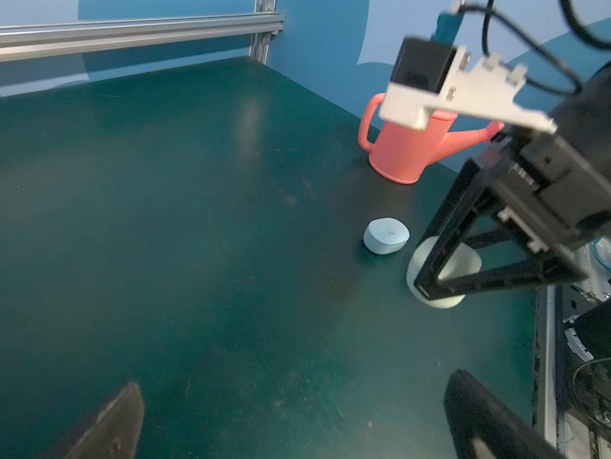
Are the gripper fingertips closer than 19 in to the light blue case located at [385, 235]? Answer: yes
